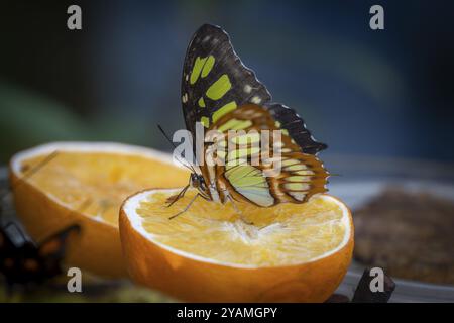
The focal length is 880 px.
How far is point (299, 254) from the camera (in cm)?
26.4
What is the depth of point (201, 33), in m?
0.295
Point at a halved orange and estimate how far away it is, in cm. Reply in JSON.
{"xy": [237, 248], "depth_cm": 26.6}
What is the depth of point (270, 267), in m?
0.256
